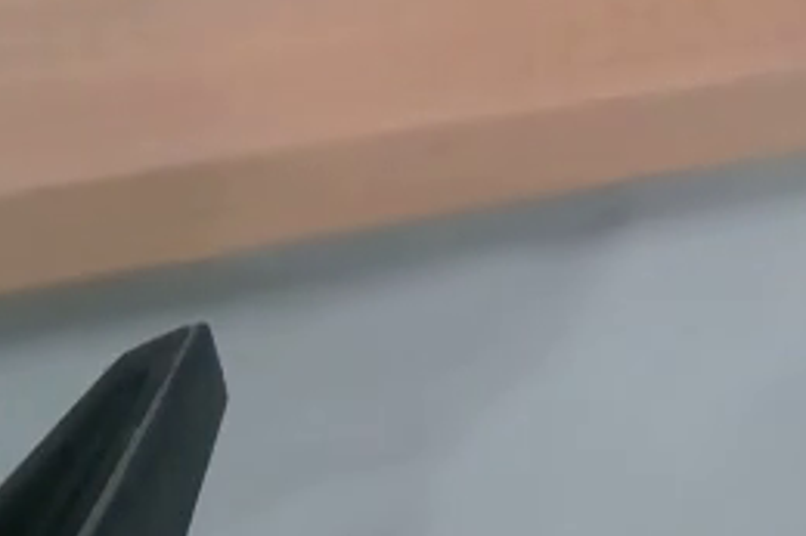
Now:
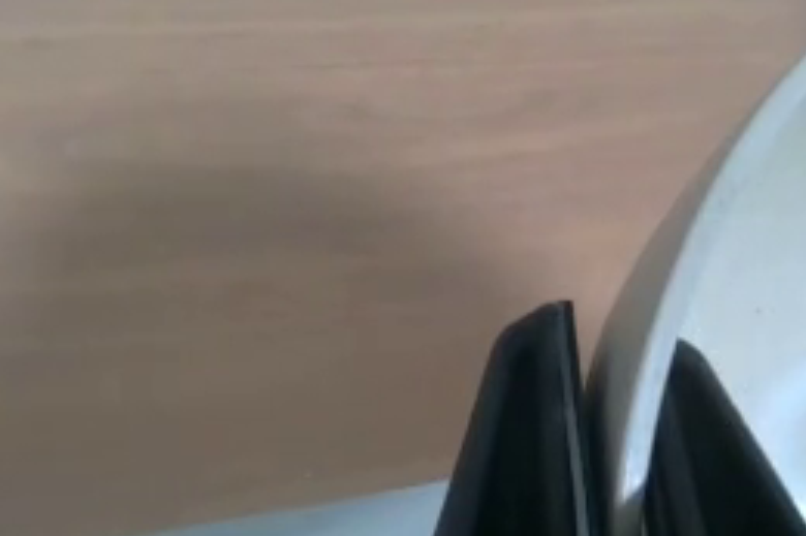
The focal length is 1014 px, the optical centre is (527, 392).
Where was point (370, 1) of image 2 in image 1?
out of view
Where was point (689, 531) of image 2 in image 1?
on the gripper
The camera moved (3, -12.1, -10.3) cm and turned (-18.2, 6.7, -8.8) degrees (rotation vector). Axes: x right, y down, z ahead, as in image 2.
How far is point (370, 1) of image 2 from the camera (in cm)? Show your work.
In image 1: out of view, so can't triangulate
Depth ≈ 30.9 cm
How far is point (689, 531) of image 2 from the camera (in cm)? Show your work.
In image 1: it moves with the camera, so can't triangulate
Depth ≈ 8.1 cm
